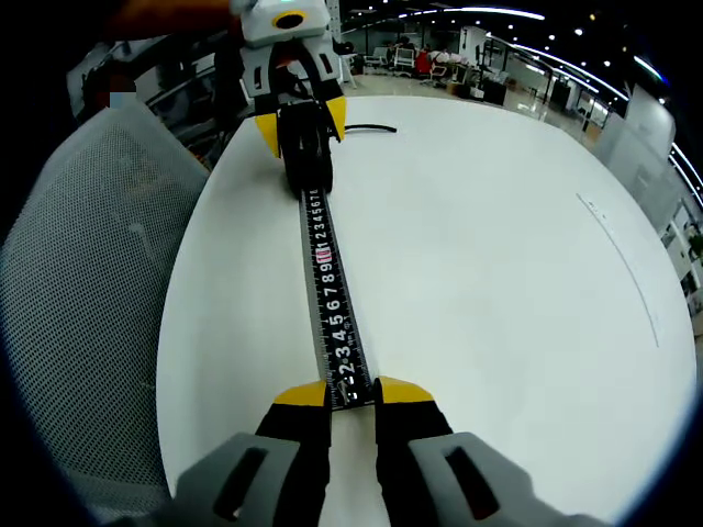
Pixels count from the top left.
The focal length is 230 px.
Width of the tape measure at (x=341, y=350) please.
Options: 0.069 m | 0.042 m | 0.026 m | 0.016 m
0.026 m
